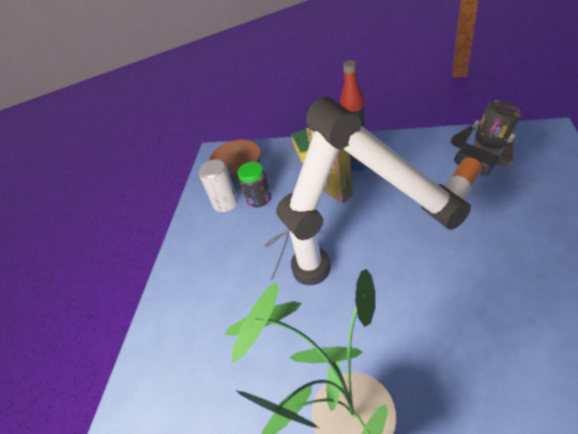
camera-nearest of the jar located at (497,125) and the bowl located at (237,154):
The jar
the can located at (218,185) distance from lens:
99 cm
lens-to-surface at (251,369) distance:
77 cm
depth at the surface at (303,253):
82 cm
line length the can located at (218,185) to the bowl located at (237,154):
22 cm
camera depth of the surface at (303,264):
84 cm
